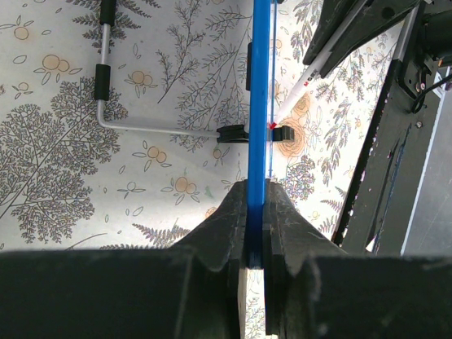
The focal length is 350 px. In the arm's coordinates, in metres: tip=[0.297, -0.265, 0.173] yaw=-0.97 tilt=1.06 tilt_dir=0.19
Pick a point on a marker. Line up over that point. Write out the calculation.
Marker: at (310, 76)
Going straight down, the gripper lands at: (146, 179)
Offset right in the picture: about 0.095 m
Offset up in the picture: about 0.079 m
Picture right, in the arm's axes = (cos(yaw), sin(yaw)) = (cos(-0.97), sin(-0.97)) = (0.565, -0.825)
Picture up, in the arm's axes = (-sin(yaw), cos(yaw)) = (0.825, 0.565)
Move = offset right * picture right + offset up * picture up = 0.095 * (0.565, -0.825) + 0.079 * (0.825, 0.565) = (0.119, -0.034) m
Target = tip + move = (0.297, -0.265) + (0.119, -0.034) = (0.416, -0.299) m
Length of the move = sqrt(0.119^2 + (-0.034)^2) = 0.124 m
Lined up before moving (within 0.02 m)? 0.124 >= 0.02, so no
